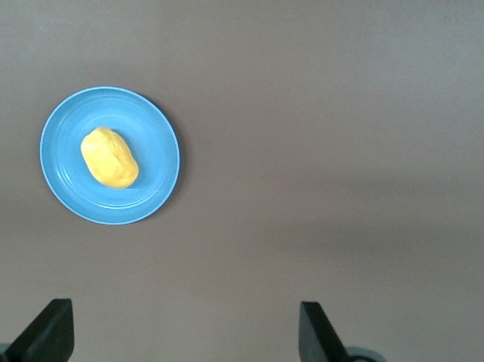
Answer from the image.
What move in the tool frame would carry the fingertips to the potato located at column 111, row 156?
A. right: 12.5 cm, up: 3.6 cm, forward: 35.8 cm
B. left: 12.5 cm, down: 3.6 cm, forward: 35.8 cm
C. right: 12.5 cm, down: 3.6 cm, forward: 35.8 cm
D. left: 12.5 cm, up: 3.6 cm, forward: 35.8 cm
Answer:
D. left: 12.5 cm, up: 3.6 cm, forward: 35.8 cm
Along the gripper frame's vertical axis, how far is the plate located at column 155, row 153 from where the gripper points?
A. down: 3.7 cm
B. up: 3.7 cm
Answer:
B. up: 3.7 cm
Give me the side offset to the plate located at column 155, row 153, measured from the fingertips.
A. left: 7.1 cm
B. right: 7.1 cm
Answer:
A. left: 7.1 cm
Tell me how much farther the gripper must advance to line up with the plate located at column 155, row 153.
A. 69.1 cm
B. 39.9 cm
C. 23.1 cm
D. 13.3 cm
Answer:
B. 39.9 cm
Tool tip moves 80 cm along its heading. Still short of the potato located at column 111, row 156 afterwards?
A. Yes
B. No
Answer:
B. No
